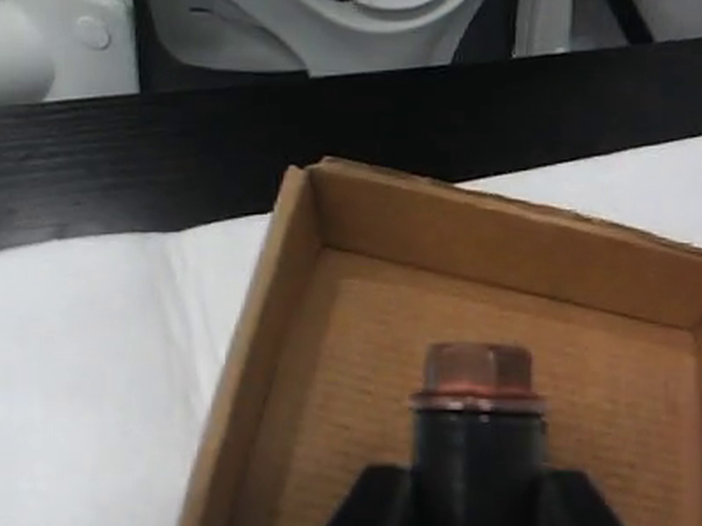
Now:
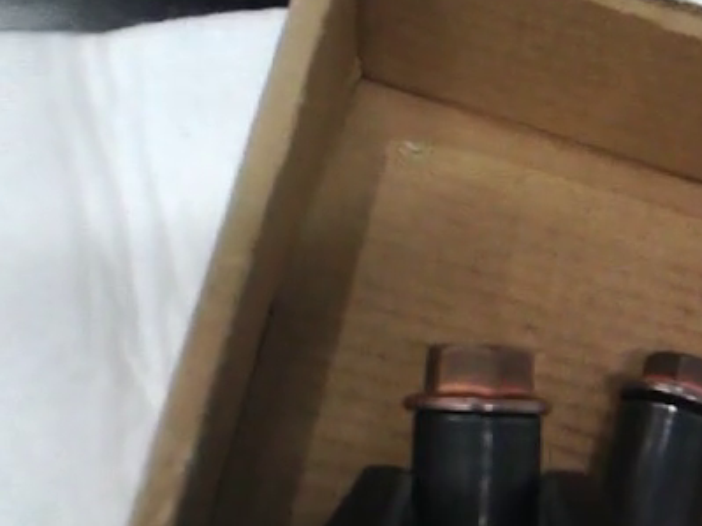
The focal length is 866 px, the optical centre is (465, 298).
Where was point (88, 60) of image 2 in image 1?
[170, 245]
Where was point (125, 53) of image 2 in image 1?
[191, 240]
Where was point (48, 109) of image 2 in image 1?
[148, 273]
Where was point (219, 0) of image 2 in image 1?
[243, 208]
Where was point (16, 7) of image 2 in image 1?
[131, 220]
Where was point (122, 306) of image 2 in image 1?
[189, 376]
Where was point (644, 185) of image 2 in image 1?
[501, 297]
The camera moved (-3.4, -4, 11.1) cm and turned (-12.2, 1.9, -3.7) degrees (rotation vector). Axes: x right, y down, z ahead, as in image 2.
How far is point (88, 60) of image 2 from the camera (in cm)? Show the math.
Same point in image 1: (170, 245)
Lens distortion: small
With the camera's turn undone = (170, 245) rotated by (12.2, -1.9, 3.7) degrees = (135, 31)
Disparity in x = 135 - 88 = 47 px
Pixels from centre = 135 - 465 = -330 px
Depth = (focal length × move right - pixels from centre × move ahead) / disparity = (866 × (-3.4) - (-330) × 11.1) / 47 = (-2944.4 - (-3663)) / 47 = 718.6 / 47 = 15.3 cm
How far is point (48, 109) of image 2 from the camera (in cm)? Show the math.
Same point in image 1: (148, 273)
Lens distortion: small
With the camera's turn undone = (148, 273) rotated by (12.2, -1.9, 3.7) degrees = (113, 60)
Disparity in x = 113 - 48 = 65 px
Pixels from centre = 113 - 465 = -352 px
Depth = (focal length × move right - pixels from centre × move ahead) / disparity = (866 × (-3.4) - (-352) × 11.1) / 65 = (-2944.4 - (-3907.2)) / 65 = 962.8 / 65 = 14.8 cm
